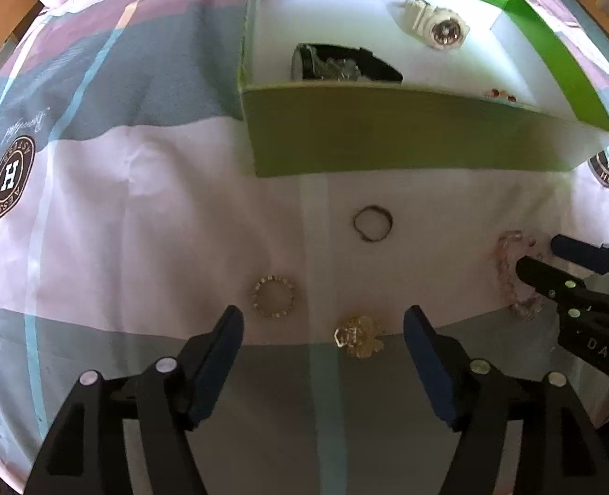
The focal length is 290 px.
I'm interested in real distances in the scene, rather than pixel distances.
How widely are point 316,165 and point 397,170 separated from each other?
0.170 ft

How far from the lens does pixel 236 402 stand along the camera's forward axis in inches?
5.14

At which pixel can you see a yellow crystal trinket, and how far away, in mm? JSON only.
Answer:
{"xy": [359, 335], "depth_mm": 131}

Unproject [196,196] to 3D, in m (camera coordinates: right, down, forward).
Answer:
(-0.061, -0.028, 0.153)

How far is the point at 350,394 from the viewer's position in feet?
0.442

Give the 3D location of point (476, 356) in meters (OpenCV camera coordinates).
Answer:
(0.102, 0.067, 0.141)

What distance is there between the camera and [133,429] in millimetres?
120

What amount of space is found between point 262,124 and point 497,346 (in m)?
0.182

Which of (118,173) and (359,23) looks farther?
(359,23)

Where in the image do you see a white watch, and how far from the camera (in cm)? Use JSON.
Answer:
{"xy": [439, 28], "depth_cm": 17.2}

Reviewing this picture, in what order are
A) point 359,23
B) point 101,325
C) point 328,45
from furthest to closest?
point 359,23 > point 328,45 > point 101,325

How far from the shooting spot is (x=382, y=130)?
12.1cm

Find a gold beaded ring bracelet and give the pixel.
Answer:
[274,297]

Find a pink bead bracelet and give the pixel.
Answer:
(515, 275)

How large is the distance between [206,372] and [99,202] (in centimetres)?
14.1

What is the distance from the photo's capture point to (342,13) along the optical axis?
198 millimetres

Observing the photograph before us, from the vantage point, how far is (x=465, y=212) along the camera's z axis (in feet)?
0.526

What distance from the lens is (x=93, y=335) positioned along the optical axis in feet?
0.432

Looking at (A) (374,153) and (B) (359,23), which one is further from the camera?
(B) (359,23)

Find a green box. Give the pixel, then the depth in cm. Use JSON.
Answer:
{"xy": [392, 135], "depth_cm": 12.6}

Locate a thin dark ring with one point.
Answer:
(372, 223)

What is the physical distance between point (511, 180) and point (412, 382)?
0.523 feet

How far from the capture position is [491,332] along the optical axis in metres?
0.145
